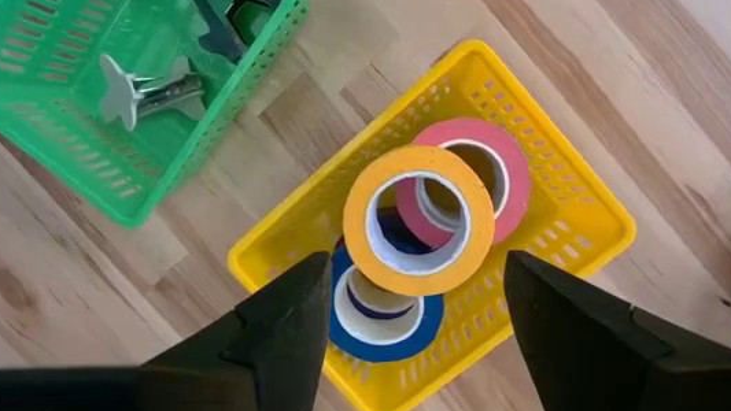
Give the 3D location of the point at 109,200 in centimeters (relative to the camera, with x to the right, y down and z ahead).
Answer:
(-12.2, -0.2, 21.5)

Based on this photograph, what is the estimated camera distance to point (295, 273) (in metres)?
0.094

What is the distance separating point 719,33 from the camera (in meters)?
0.219

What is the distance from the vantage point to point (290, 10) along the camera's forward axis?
0.638ft

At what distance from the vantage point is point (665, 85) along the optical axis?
22.7 cm

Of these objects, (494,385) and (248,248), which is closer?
(248,248)

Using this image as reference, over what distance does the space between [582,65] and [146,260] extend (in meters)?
0.278

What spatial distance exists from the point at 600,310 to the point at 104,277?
0.965ft

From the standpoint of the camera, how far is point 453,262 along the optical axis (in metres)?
0.178

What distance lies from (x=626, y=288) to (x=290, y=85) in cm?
22.3

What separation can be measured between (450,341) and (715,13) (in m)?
0.217

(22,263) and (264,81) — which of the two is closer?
(264,81)

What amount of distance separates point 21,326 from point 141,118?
16.4 centimetres

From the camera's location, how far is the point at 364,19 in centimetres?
24.0

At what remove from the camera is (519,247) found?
0.243m

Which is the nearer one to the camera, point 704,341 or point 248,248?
point 704,341

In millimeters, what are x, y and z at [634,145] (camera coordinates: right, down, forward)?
(146, -32, 234)

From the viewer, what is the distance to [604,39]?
0.227 m

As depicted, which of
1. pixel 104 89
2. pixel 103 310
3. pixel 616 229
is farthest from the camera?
pixel 103 310

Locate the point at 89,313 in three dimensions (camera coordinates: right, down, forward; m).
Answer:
(-0.175, 0.068, 0.290)

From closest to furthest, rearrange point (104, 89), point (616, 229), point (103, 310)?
point (616, 229)
point (104, 89)
point (103, 310)

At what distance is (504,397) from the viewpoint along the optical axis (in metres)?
0.266

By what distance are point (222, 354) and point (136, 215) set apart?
0.175 m
